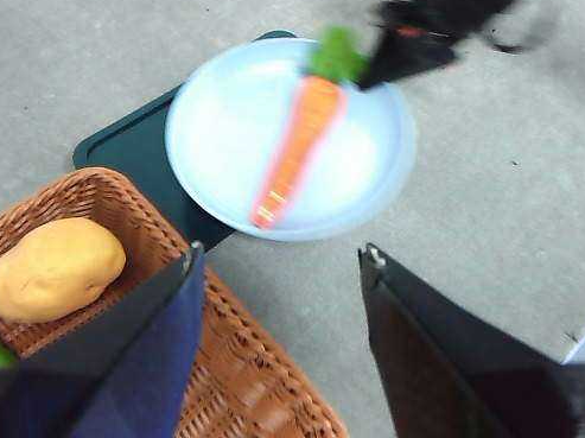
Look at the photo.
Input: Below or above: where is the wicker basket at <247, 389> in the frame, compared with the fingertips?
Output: In the frame, the wicker basket at <247, 389> is below the fingertips.
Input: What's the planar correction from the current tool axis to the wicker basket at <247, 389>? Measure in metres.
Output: It's 0.025 metres to the left and 0.204 metres down.
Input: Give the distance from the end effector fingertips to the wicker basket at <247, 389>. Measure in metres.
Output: That's about 0.267 metres.
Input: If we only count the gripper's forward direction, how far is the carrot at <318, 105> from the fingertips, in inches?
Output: The carrot at <318, 105> is 13.7 inches ahead.
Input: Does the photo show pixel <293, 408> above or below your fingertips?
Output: In the photo, pixel <293, 408> is below the fingertips.
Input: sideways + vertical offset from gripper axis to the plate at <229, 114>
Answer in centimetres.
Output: The alignment correction needed for the plate at <229, 114> in the gripper's own frame is 5.0 centimetres to the left and 6.6 centimetres down.
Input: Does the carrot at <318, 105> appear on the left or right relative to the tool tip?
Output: Right, judging by the image.
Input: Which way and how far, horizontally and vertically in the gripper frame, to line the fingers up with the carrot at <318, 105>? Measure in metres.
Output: To line the gripper up with the carrot at <318, 105> in its own frame, it should move 0.030 metres to the right and 0.055 metres down.
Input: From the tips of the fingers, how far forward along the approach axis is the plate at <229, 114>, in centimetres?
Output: Approx. 35.5 centimetres.
